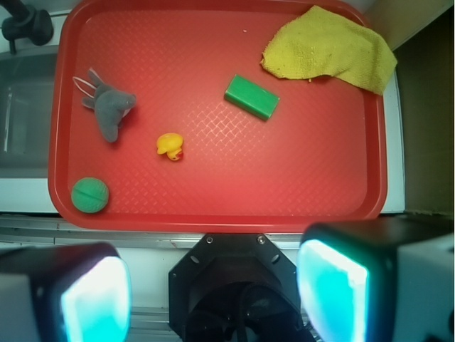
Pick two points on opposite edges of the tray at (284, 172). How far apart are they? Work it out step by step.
Physical span ≈ 40.6 cm
Edge pixels: (52, 116), (383, 116)
Apparent span = 383 - 52 = 331 px
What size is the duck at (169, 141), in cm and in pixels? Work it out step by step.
Physical span ≈ 2.9 cm
Edge pixels: (169, 132), (169, 159)
Apparent span = 159 - 132 = 27 px
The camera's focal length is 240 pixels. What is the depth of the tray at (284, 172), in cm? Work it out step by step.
Distance = focal length · physical span / apparent span = 240 · 40.6 / 331 = 29.4 cm
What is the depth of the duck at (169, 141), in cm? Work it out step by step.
Distance = focal length · physical span / apparent span = 240 · 2.9 / 27 = 25.8 cm
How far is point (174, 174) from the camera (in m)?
0.281
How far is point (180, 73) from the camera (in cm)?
28.8
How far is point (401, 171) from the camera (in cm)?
30.3
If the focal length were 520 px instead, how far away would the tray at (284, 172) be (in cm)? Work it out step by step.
Distance = focal length · physical span / apparent span = 520 · 40.6 / 331 = 63.8 cm
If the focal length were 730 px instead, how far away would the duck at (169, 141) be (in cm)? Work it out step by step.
Distance = focal length · physical span / apparent span = 730 · 2.9 / 27 = 78.4 cm
